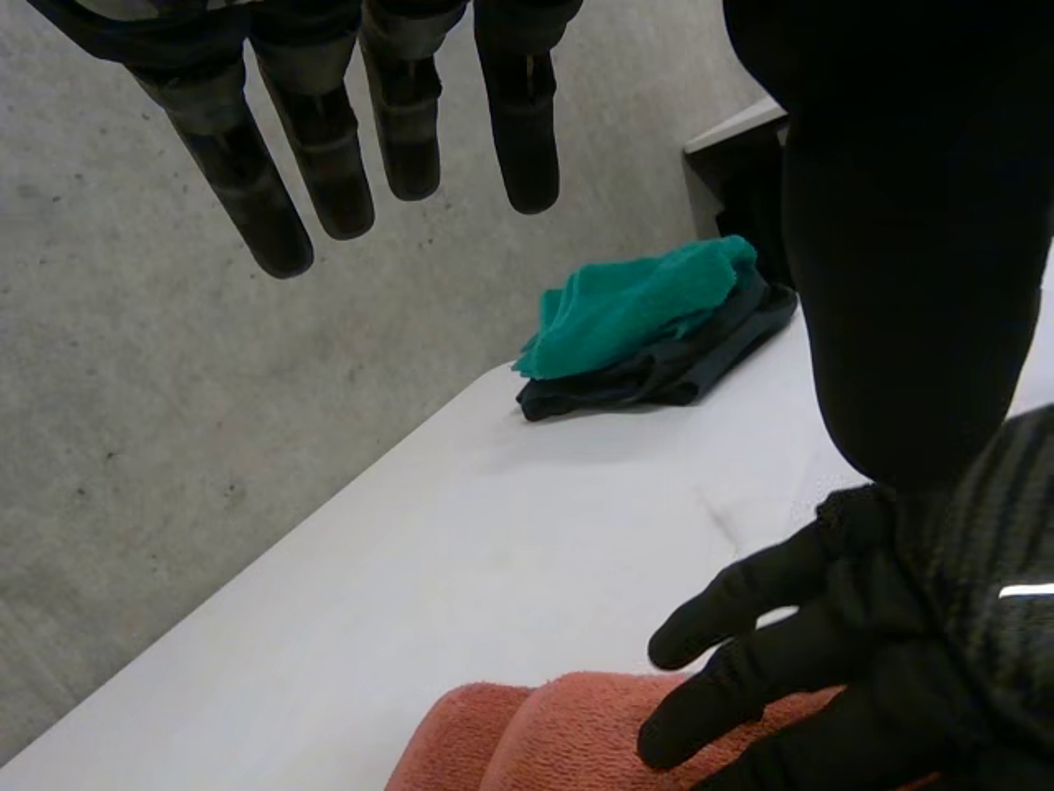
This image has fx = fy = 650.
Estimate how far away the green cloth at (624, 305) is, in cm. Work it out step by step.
Real size: about 22.8 cm
Endpoints: (533, 336), (754, 263)
Size in pixels = sqrt((754 - 533)^2 + (336 - 263)^2) = 233 px
Depth = focal length * real size / size in pixels = 650 * 22.8 / 233 = 63.6 cm
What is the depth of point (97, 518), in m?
0.58
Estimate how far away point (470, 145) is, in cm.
103.6
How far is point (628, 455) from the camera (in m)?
0.53
